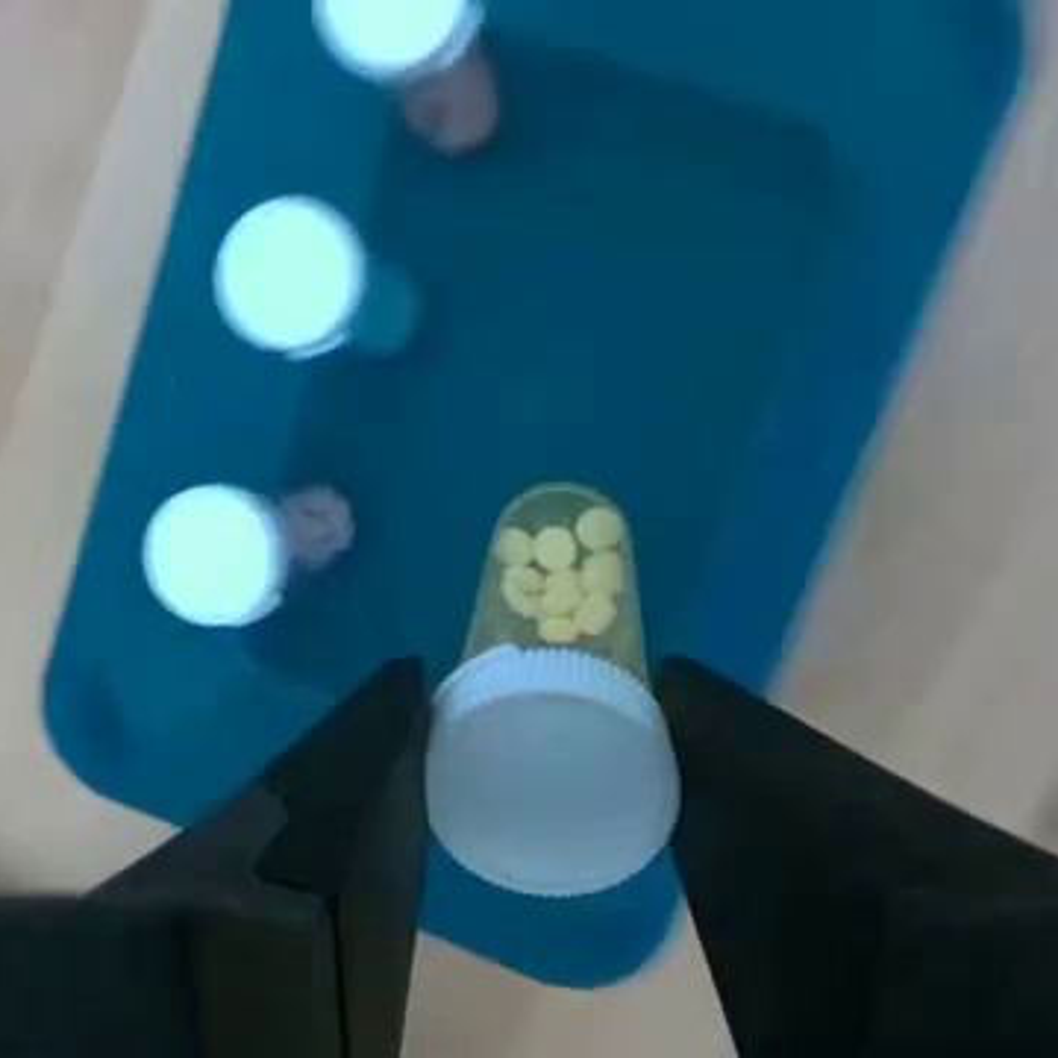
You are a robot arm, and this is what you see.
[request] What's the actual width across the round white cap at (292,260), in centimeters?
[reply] 3cm
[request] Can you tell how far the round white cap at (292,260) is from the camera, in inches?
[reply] 7in
